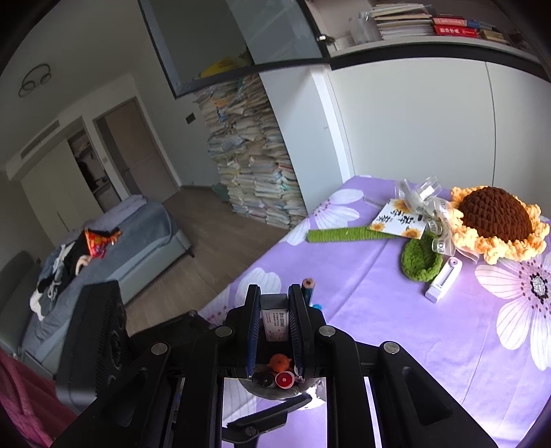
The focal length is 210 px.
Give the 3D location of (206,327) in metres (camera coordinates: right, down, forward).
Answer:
(-0.059, 0.081, 0.167)

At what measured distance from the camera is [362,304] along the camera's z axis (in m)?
0.239

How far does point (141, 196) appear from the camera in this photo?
181.1 cm

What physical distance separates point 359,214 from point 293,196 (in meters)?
0.754

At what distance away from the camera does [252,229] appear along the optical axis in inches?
59.71

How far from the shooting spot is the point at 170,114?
7.414 feet

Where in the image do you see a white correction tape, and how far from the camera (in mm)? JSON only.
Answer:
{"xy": [444, 281], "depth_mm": 196}

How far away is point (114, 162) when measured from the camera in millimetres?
2704

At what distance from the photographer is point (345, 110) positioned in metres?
0.587

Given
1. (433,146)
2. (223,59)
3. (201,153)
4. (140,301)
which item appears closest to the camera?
(223,59)

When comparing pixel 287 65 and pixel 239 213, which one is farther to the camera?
pixel 239 213

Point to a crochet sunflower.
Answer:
(496, 220)

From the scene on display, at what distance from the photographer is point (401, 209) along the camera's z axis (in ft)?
1.010

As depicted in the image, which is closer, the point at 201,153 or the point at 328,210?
the point at 328,210

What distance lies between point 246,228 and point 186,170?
6.714 ft

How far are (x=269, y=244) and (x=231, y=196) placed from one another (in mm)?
618

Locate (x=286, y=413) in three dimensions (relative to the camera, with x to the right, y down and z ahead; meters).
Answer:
(0.008, 0.116, 0.103)

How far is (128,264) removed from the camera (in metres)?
1.157

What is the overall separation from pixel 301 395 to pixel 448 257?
0.262 metres
